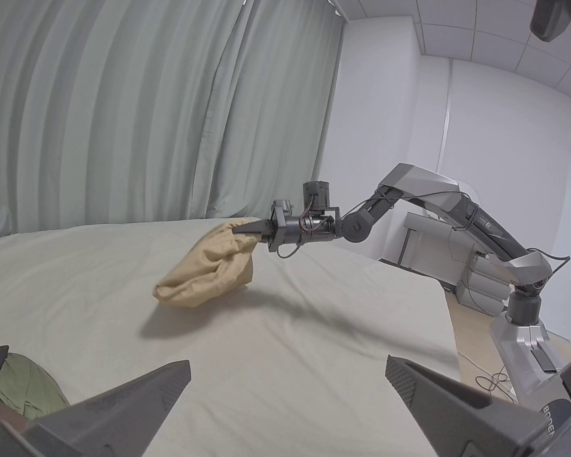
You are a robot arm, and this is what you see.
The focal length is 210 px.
Measured in 3D, the distance from the spot at [221, 382] to the spot at [133, 261] is 51.1 centimeters.
Of the spot at [221, 382] and the spot at [285, 292], the camera is closer to the spot at [221, 382].
From where the picture was taken, the spot at [311, 171] is about 222.9 centimeters away.
The spot at [324, 131] is more remote from the camera than the spot at [133, 261] by 160.1 centimeters.
The actual distance between the spot at [311, 171] and the spot at [197, 91] is close to 138.6 centimeters.
